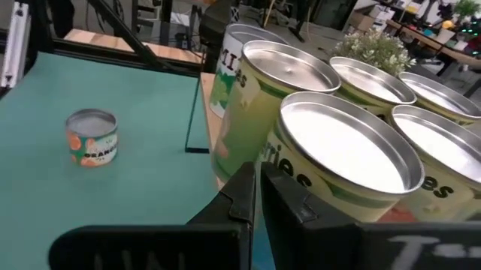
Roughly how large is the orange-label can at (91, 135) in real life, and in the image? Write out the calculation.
Actual size ≈ 8.1 cm
Edge pixels: (90, 108), (93, 165)
Size in pixels = √((93 − 90)² + (165 − 108)²) = 57 px
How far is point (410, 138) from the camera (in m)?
0.123
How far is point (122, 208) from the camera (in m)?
0.305
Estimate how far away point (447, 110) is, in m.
0.176
